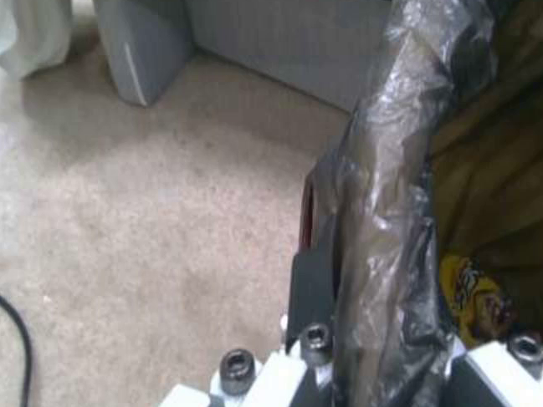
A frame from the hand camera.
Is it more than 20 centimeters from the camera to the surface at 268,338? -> yes
